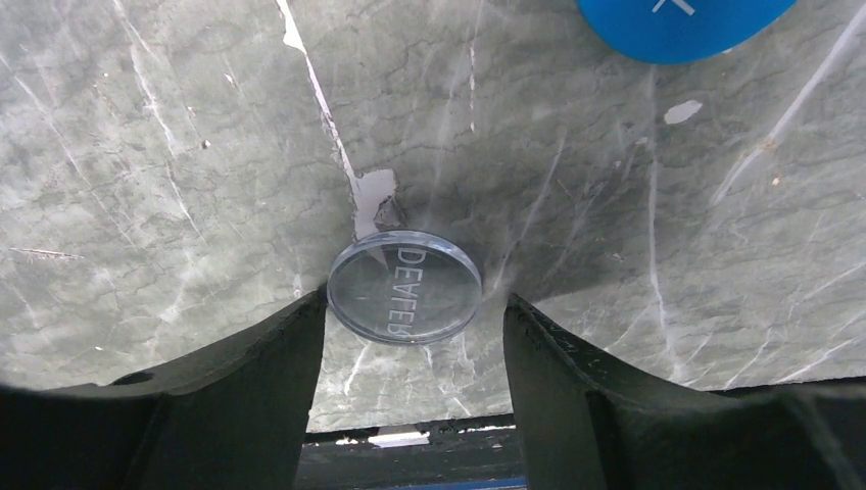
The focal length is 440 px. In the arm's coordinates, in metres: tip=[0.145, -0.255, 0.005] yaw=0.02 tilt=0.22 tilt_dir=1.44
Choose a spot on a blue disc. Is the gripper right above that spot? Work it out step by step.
Blue disc: pixel (663, 31)
Spot straight below the gripper: (413, 299)
Error right in the image ≈ 0.053 m
Error up in the image ≈ 0.086 m
Image right, in the arm's axes = (cos(yaw), sin(yaw)) = (cos(0.02), sin(0.02)) = (1.000, 0.020)
Image up, in the arm's axes = (-sin(yaw), cos(yaw)) = (-0.020, 1.000)
Move = error right * image right + error up * image up = 0.053 * (1.000, 0.020) + 0.086 * (-0.020, 1.000) = (0.051, 0.087) m
Goal = tip + move = (0.145, -0.255) + (0.051, 0.087) = (0.196, -0.168) m
Distance to move = sqrt(0.051^2 + 0.087^2) = 0.101 m
Lined up (within 0.02 m)? 0.101 >= 0.02, so no
